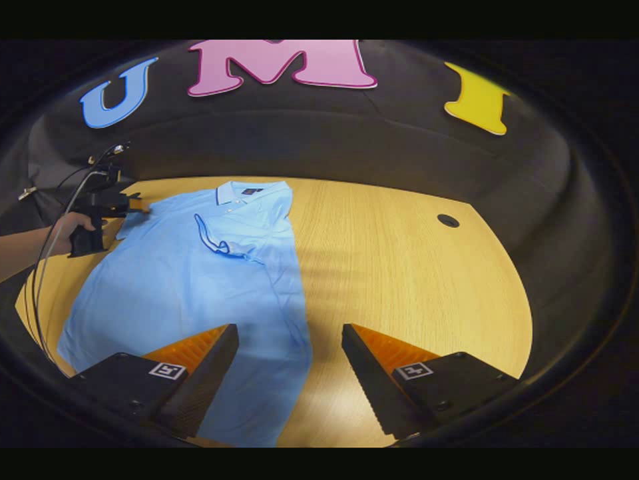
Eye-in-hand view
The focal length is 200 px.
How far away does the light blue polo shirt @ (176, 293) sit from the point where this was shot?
The camera is 8.6 in from the light blue polo shirt @ (176, 293).
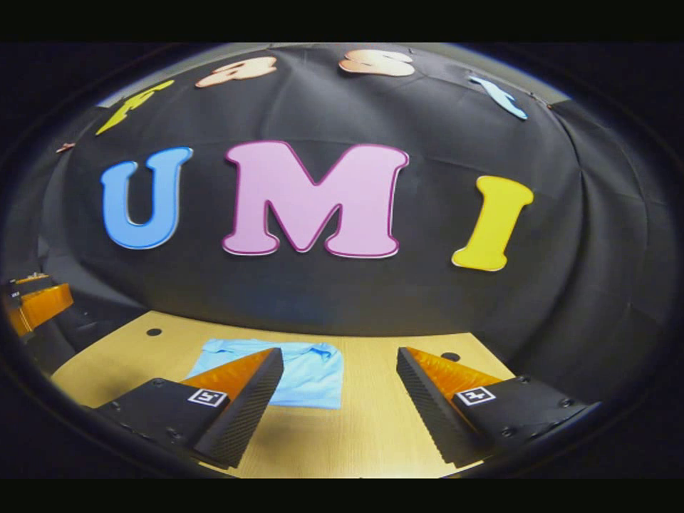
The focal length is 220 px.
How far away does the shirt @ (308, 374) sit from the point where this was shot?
The camera is 17.0 in from the shirt @ (308, 374).
